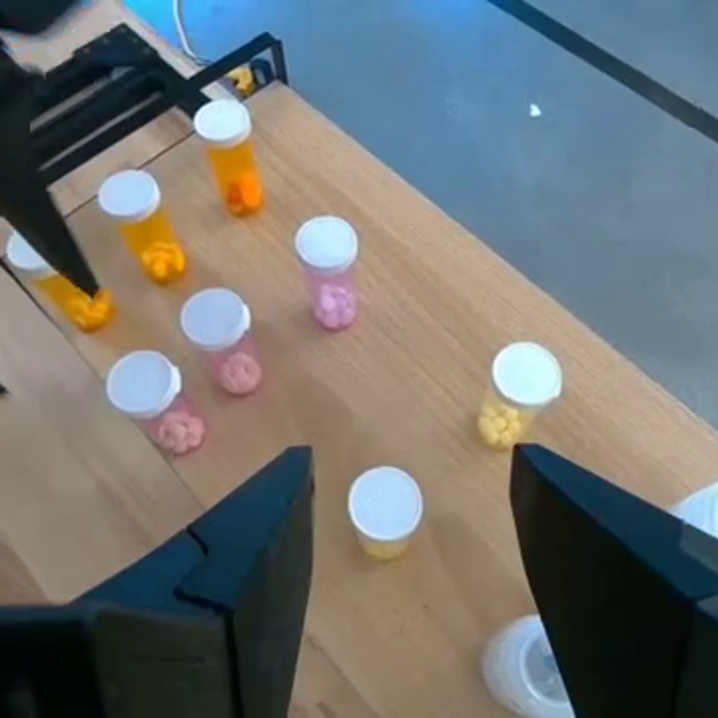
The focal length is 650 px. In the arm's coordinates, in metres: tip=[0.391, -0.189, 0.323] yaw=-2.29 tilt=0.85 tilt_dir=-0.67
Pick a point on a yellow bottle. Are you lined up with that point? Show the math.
Yellow bottle: at (130, 196)
Going straight down, the gripper lands at: (412, 611)
Offset right in the picture ≈ -0.123 m
Offset up in the picture ≈ 0.169 m
Picture right, in the arm's axes = (cos(yaw), sin(yaw)) = (cos(-2.29), sin(-2.29)) = (-0.659, -0.752)
Picture up, in the arm's axes = (-sin(yaw), cos(yaw)) = (0.752, -0.659)
Move = offset right × picture right + offset up × picture up = -0.123 × (-0.659, -0.752) + 0.169 × (0.752, -0.659) = (0.208, -0.019) m
New position = tip + move = (0.391, -0.189) + (0.208, -0.019) = (0.599, -0.208) m
Distance to move = √(0.208² + (-0.019)²) = 0.209 m
Lined up (within 0.02 m)? 0.209 ≥ 0.02, so no
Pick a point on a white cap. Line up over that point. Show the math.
White cap: at (142, 381)
Going straight down, the gripper lands at: (412, 611)
Offset right in the picture ≈ -0.103 m
Offset up in the picture ≈ 0.076 m
Picture right, in the arm's axes = (cos(yaw), sin(yaw)) = (cos(-2.29), sin(-2.29)) = (-0.659, -0.752)
Picture up, in the arm's axes = (-sin(yaw), cos(yaw)) = (0.752, -0.659)
Move = offset right × picture right + offset up × picture up = -0.103 × (-0.659, -0.752) + 0.076 × (0.752, -0.659) = (0.125, 0.027) m
New position = tip + move = (0.391, -0.189) + (0.125, 0.027) = (0.516, -0.162) m
Distance to move = √(0.125² + 0.027²) = 0.128 m
Already lined up (within 0.02 m)? 0.128 ≥ 0.02, so no
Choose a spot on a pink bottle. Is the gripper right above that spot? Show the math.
Pink bottle: at (324, 236)
Going straight down, the gripper lands at: (412, 611)
Offset right in the picture ≈ -0.034 m
Offset up in the picture ≈ 0.143 m
Picture right, in the arm's axes = (cos(yaw), sin(yaw)) = (cos(-2.29), sin(-2.29)) = (-0.659, -0.752)
Picture up, in the arm's axes = (-sin(yaw), cos(yaw)) = (0.752, -0.659)
Move = offset right × picture right + offset up × picture up = -0.034 × (-0.659, -0.752) + 0.143 × (0.752, -0.659) = (0.130, -0.069) m
New position = tip + move = (0.391, -0.189) + (0.130, -0.069) = (0.521, -0.258) m
Distance to move = √(0.130² + (-0.069)²) = 0.147 m
Lined up (within 0.02 m)? 0.147 ≥ 0.02, so no
